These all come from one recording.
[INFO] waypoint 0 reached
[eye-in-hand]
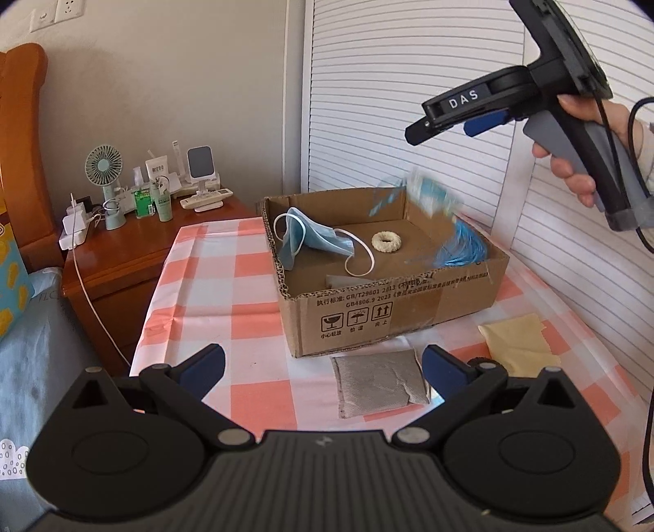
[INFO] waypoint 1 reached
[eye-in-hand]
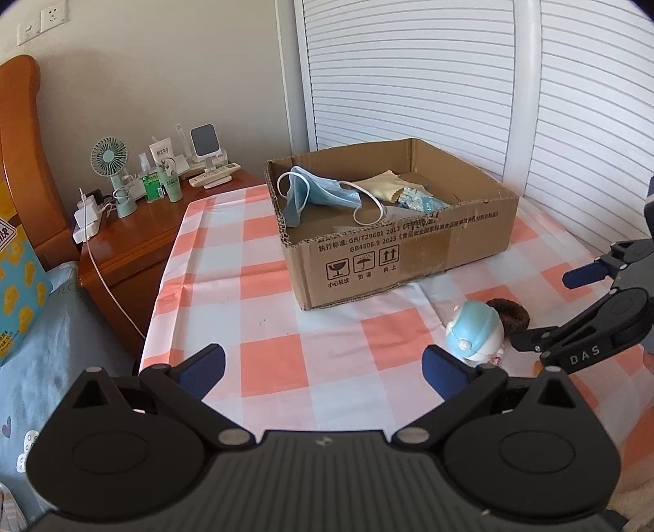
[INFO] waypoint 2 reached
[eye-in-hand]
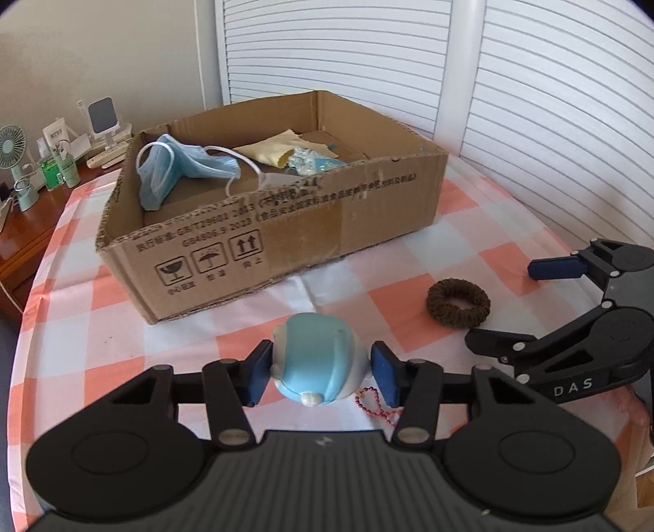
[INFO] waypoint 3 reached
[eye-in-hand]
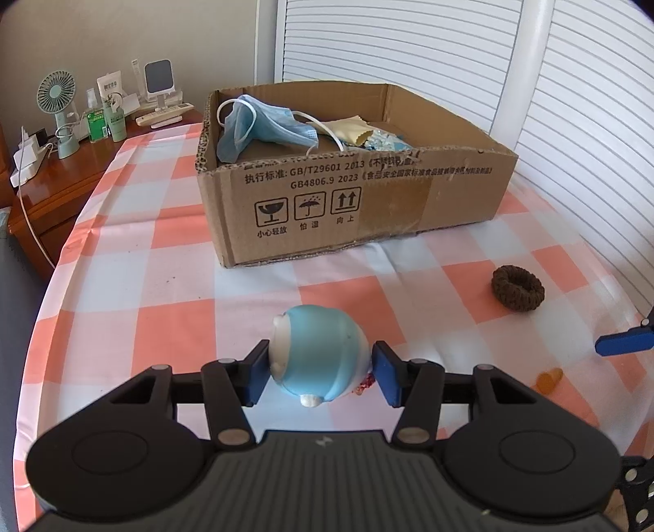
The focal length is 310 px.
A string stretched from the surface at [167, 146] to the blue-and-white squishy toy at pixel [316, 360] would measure 0.367 m.
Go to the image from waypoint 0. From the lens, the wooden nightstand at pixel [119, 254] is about 0.538 m away.
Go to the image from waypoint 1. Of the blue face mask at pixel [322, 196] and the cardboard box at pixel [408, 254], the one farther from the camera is the blue face mask.
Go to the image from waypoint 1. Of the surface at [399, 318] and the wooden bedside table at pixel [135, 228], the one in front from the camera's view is the surface at [399, 318].
